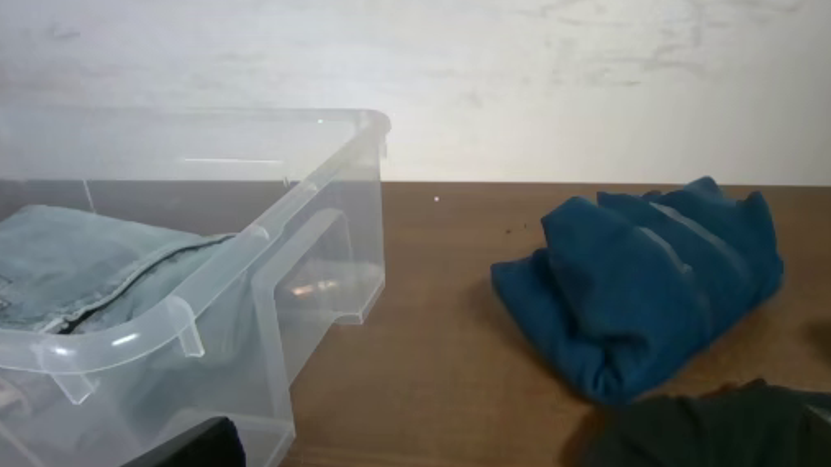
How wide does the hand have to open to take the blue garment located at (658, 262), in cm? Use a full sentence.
A gripper closing on the blue garment located at (658, 262) needs an opening of about 11.2 centimetres.
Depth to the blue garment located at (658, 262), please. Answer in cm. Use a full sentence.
The blue garment located at (658, 262) has a depth from the camera of 30.5 centimetres.
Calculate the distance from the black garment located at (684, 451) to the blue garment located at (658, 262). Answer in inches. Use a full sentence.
The real-world distance between the black garment located at (684, 451) and the blue garment located at (658, 262) is approximately 4.1 inches.
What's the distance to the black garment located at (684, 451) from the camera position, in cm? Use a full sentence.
The z-distance from the camera to the black garment located at (684, 451) is 25.4 centimetres.
